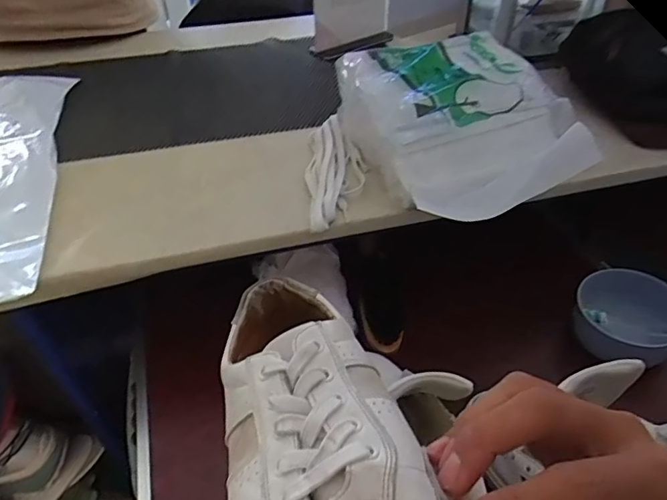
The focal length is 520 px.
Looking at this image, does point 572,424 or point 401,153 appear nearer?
point 572,424

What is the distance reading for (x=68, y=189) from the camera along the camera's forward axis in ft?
1.843

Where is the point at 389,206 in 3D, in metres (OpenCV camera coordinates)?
(0.056, -0.044, 0.528)

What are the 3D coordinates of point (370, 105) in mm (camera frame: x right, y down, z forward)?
(37, -145, 523)

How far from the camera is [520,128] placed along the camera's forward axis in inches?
21.49

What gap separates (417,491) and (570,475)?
0.057 m

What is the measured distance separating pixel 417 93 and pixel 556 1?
605 mm

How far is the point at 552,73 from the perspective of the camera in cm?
74.7

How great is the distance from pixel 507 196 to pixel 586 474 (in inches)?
12.62

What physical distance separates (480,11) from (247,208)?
2.356ft

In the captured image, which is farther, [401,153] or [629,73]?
[629,73]

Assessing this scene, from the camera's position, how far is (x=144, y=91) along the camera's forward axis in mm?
727

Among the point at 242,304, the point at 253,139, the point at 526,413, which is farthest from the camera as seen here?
the point at 253,139

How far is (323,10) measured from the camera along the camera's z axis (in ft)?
2.867

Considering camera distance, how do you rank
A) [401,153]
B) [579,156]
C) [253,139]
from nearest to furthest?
[579,156], [401,153], [253,139]

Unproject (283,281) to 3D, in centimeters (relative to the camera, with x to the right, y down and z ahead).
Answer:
(-3.3, 2.1, 34.6)

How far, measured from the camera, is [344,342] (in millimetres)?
270

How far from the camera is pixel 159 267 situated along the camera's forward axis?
497 mm

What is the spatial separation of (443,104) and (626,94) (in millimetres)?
279

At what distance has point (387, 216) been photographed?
1.747ft

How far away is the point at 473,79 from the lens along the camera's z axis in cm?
55.1

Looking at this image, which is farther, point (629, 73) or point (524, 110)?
point (629, 73)

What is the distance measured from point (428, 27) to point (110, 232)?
635mm
